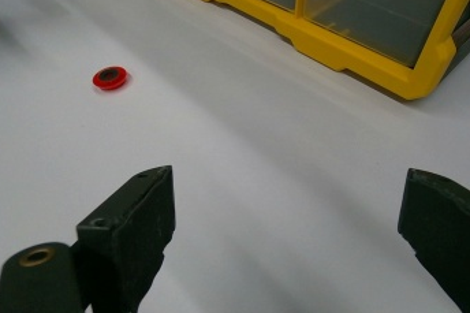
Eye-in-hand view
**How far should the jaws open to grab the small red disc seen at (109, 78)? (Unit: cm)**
Approximately 2.9 cm.

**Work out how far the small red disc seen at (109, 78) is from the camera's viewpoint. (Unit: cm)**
Estimated at 26.3 cm.

